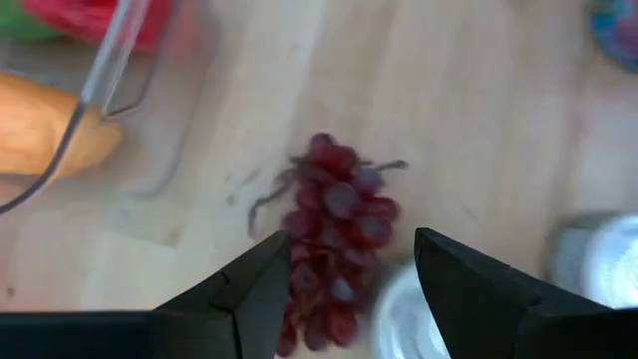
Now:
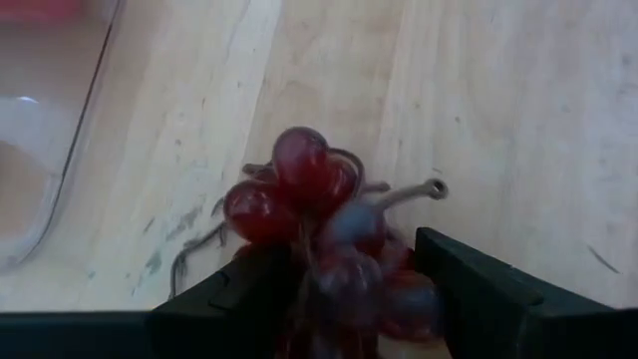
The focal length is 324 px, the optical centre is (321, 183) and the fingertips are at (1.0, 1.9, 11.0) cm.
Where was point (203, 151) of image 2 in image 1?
[263, 135]
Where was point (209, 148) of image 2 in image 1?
[266, 133]
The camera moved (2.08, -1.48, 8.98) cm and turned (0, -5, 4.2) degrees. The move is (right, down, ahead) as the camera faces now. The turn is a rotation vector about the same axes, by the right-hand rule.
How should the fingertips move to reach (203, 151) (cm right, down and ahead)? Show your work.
Same point in image 1: (263, 135)
Lens distortion: small
Without the rotation = (263, 135) rotated by (0, 5, -4.2) degrees = (288, 139)
Parallax in x = 288 - 203 = 85 px
Pixels from centre = 288 - 321 = -33 px
Depth = (focal length × move right - pixels from centre × move ahead) / parallax = (324 × 2.08 - (-33) × 8.98) / 85 = (673.92 - (-296.34)) / 85 = 970.26 / 85 = 11.4 cm
Right of the camera = (x - centre x) × depth / focal length = (203 - 321) × 11.4 / 324 = -4.2 cm
Down from the camera = (y - centre y) × depth / focal length = (151 - 183) × 11.4 / 324 = -1.1 cm
Offset = (right, down, depth) - fingertips = (-4.2, -1.1, 11.4) - (1.0, 1.9, 11.0) = (-5.2, -3.0, 0.4) cm
Between the fingers? no
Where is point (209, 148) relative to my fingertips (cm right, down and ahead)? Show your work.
Same point in image 1: (266, 133)
Lens distortion: small
Without the rotation = (266, 133) rotated by (0, 5, -4.2) degrees = (291, 137)
Parallax in x = 291 - 209 = 82 px
Pixels from centre = 291 - 321 = -30 px
Depth = (focal length × move right - pixels from centre × move ahead) / parallax = (324 × 2.08 - (-30) × 8.98) / 82 = (673.92 - (-269.4)) / 82 = 943.32 / 82 = 11.5 cm
Right of the camera = (x - centre x) × depth / focal length = (209 - 321) × 11.5 / 324 = -4.0 cm
Down from the camera = (y - centre y) × depth / focal length = (148 - 183) × 11.5 / 324 = -1.2 cm
Offset = (right, down, depth) - fingertips = (-4.0, -1.2, 11.5) - (1.0, 1.9, 11.0) = (-5.0, -3.1, 0.5) cm
Between the fingers? no
